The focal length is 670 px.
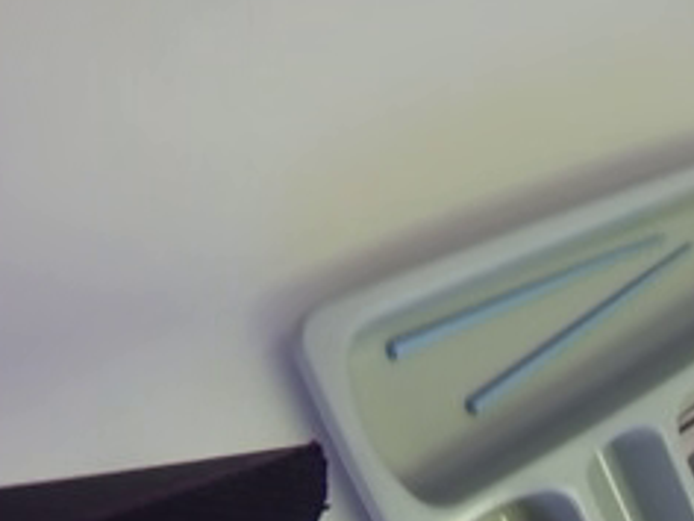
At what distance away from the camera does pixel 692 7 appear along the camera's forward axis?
16.84 inches

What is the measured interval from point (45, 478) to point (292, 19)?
22.0 cm

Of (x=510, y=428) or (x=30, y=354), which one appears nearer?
(x=30, y=354)

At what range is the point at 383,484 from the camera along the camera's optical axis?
0.216m

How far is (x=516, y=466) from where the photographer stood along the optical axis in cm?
23.3

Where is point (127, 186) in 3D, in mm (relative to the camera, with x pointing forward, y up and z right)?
(253, 28, -87)

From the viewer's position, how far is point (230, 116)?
0.276m

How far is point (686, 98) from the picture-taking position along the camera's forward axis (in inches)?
15.30

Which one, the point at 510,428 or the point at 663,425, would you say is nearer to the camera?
the point at 663,425

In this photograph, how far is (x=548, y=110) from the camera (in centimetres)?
33.9

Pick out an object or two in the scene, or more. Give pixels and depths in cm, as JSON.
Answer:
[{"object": "tray", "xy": [333, 354], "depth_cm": 22.5}]

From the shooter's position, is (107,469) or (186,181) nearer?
(107,469)

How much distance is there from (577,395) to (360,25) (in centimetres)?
20.4

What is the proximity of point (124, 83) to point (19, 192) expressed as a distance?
0.063 m

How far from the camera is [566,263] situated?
0.308 metres

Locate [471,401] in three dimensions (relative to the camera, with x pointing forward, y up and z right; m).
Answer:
(0.268, -0.058, 0.050)

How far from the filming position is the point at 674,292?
330 millimetres

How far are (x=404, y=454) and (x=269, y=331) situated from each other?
0.071 m
